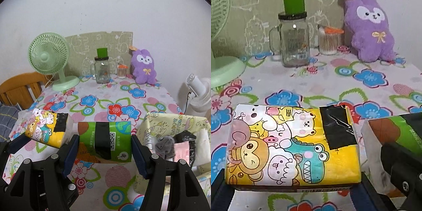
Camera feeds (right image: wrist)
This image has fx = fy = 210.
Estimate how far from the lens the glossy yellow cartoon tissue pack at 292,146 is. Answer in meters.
0.110 m.
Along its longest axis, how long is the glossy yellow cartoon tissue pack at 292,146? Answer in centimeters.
7.3 cm.
